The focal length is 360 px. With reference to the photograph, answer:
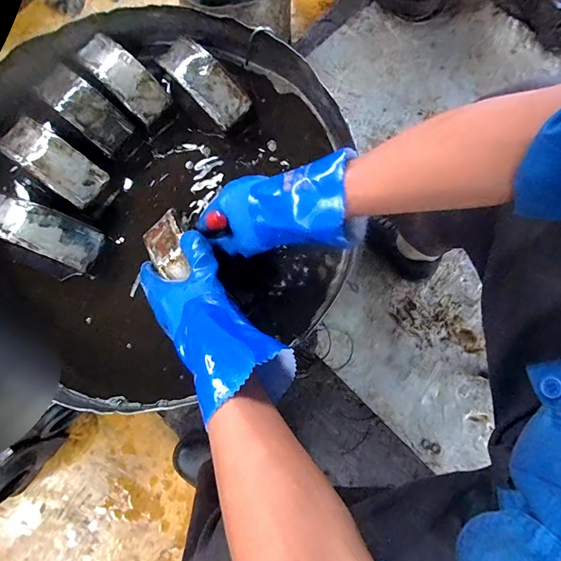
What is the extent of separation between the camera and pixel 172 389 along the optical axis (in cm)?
58.9

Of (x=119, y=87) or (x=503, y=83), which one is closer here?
(x=119, y=87)

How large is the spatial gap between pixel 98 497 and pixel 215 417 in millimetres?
685

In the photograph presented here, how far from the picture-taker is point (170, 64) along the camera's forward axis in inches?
20.66

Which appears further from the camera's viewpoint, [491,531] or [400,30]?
[400,30]

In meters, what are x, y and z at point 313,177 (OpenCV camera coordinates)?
(0.033, -0.105, 0.368)

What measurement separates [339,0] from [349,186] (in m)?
0.950

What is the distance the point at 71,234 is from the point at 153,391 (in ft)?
0.899

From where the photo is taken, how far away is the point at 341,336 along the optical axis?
81.1cm

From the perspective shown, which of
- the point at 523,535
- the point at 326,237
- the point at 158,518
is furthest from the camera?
the point at 158,518

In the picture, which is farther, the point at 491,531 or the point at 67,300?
the point at 67,300

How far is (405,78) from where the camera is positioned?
3.288 ft

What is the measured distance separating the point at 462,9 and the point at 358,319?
3.082ft

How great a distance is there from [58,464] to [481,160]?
959 millimetres

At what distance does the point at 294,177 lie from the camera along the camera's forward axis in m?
0.377

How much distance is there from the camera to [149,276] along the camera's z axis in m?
0.462

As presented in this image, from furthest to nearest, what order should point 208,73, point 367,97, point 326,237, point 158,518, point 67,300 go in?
point 367,97 → point 158,518 → point 67,300 → point 208,73 → point 326,237

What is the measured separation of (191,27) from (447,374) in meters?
0.825

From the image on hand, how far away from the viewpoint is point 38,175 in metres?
0.489

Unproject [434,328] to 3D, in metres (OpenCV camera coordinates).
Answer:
(0.352, 0.109, 0.830)

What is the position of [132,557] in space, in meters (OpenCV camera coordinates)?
(-0.313, 0.585, 0.766)

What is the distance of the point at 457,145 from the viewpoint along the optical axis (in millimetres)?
288

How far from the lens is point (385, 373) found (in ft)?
2.625
